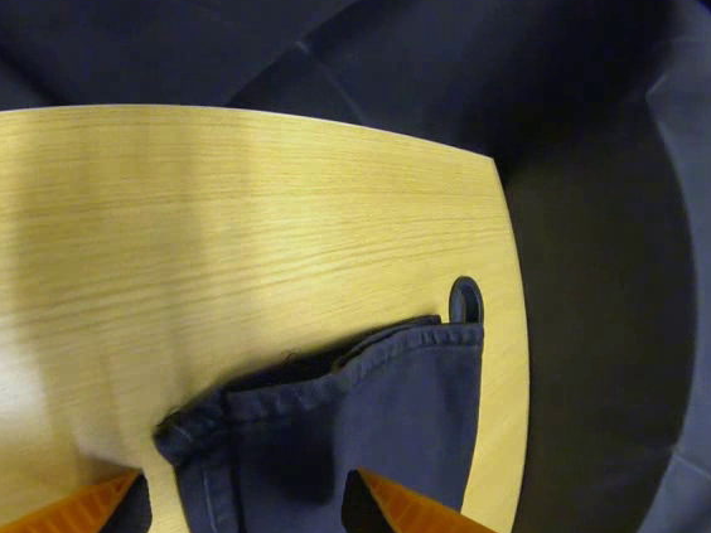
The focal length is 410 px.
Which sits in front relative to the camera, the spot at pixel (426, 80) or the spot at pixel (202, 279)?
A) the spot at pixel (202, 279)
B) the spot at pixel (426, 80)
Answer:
A)
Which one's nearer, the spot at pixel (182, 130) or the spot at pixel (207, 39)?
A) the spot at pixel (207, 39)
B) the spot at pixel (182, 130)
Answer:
B)
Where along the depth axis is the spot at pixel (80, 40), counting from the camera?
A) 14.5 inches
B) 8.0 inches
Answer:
A)
